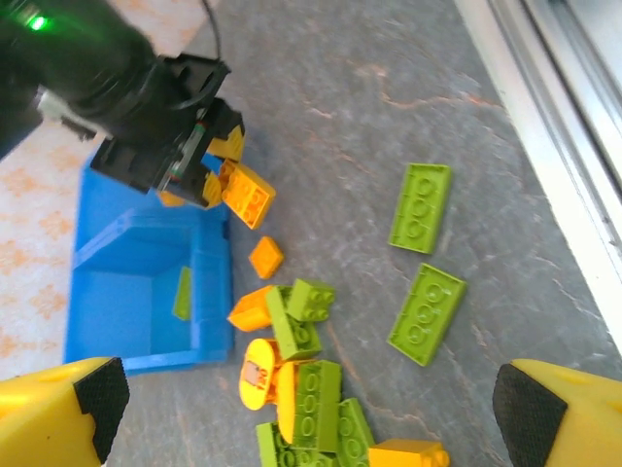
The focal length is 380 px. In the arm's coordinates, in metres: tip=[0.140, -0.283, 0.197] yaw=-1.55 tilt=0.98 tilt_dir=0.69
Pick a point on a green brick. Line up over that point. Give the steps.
Green brick: at (434, 296)
Where the gripper would land: (529, 350)
Offset right in the picture: about -0.052 m
Offset up in the picture: about 0.035 m
Picture right, in the arm's axes = (cos(yaw), sin(yaw)) = (cos(-1.55), sin(-1.55)) = (0.021, -1.000)
Picture up, in the arm's axes = (-sin(yaw), cos(yaw)) = (1.000, 0.021)
Move = offset right * picture right + offset up * picture up = -0.052 * (0.021, -1.000) + 0.035 * (1.000, 0.021) = (0.034, 0.053) m
New position = tip + move = (0.140, -0.283) + (0.034, 0.053) = (0.174, -0.230) m
Distance to move = sqrt(0.034^2 + 0.053^2) = 0.063 m
Lined up to begin with (within 0.02 m)? 0.063 >= 0.02, so no
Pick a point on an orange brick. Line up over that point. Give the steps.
Orange brick: at (266, 257)
Where the gripper would land: (529, 350)
Offset right in the picture: about -0.228 m
Offset up in the picture: about 0.088 m
Picture right, in the arm's axes = (cos(yaw), sin(yaw)) = (cos(-1.55), sin(-1.55)) = (0.021, -1.000)
Picture up, in the arm's axes = (-sin(yaw), cos(yaw)) = (1.000, 0.021)
Move = offset right * picture right + offset up * picture up = -0.228 * (0.021, -1.000) + 0.088 * (1.000, 0.021) = (0.083, 0.230) m
New position = tip + move = (0.140, -0.283) + (0.083, 0.230) = (0.223, -0.053) m
Distance to move = sqrt(0.083^2 + 0.230^2) = 0.245 m
Lined up to begin with (within 0.02 m)? 0.245 >= 0.02, so no
